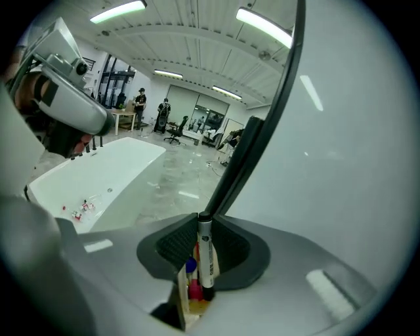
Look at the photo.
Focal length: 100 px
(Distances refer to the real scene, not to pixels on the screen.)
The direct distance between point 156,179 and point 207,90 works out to 15.4 ft.
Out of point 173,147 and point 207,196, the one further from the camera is point 173,147.
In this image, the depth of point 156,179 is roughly 4.6 ft.
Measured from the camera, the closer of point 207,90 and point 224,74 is point 224,74.
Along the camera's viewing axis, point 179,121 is 15.0 ft out.
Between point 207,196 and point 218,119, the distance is 13.3 ft.
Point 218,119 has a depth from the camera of 15.0 ft.
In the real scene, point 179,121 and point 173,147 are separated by 6.9 ft, point to point.
